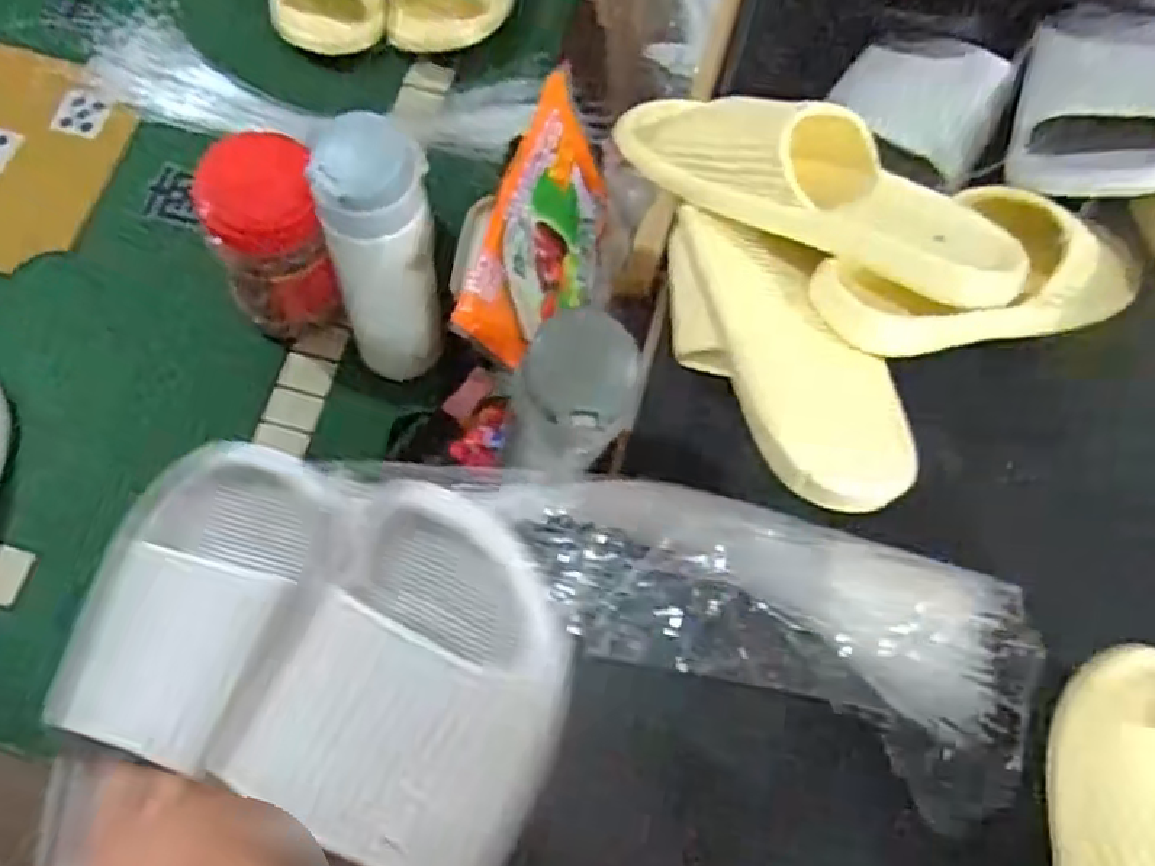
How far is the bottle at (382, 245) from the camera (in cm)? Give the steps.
Edges: (363, 110), (389, 379)
True span across the line of sight ≈ 17.7 cm
Apparent span = √((389 - 363)² + (379 - 110)²) = 270 px
Focal length ≈ 950 px
Distance = focal length · true span / apparent span = 950 · 17.7 / 270 = 62.3 cm
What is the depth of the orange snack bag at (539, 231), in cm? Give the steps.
Edges: (570, 73), (454, 332)
True span across the line of sight ≈ 17.8 cm
Apparent span = √((570 - 454)² + (332 - 73)²) = 284 px
Distance = focal length · true span / apparent span = 950 · 17.8 / 284 = 59.5 cm
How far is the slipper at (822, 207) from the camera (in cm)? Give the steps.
Edges: (624, 112), (1028, 269)
True span across the line of sight ≈ 26.4 cm
Apparent span = √((1028 - 624)² + (269 - 112)²) = 433 px
Distance = focal length · true span / apparent span = 950 · 26.4 / 433 = 57.9 cm
